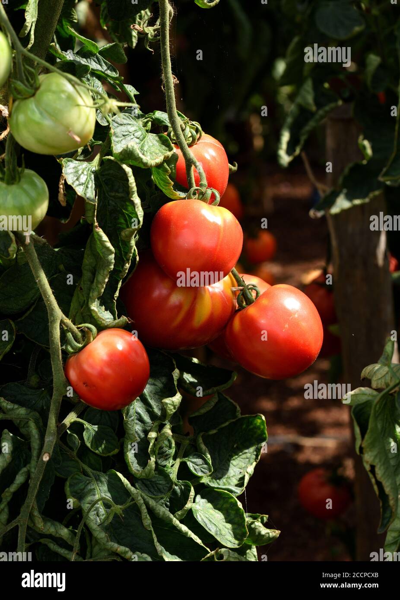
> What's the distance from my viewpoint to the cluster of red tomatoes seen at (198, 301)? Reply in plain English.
The cluster of red tomatoes seen at (198, 301) sits about 921mm away.
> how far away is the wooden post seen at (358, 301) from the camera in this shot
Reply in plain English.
1554mm, roughly.
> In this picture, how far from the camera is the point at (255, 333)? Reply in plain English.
Roughly 929mm from the viewpoint.
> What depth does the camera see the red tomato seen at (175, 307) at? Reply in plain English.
The camera is 913mm from the red tomato seen at (175, 307).
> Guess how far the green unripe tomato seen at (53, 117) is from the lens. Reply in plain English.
About 745mm from the camera.
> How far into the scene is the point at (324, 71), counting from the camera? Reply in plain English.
About 1599mm.
